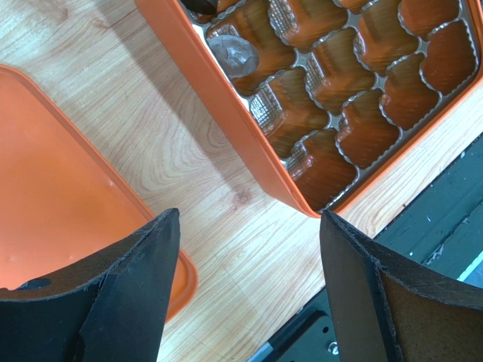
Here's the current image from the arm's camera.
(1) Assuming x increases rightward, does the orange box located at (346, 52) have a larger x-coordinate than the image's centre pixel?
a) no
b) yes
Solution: b
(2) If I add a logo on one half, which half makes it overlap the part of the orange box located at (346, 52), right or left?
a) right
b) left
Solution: a
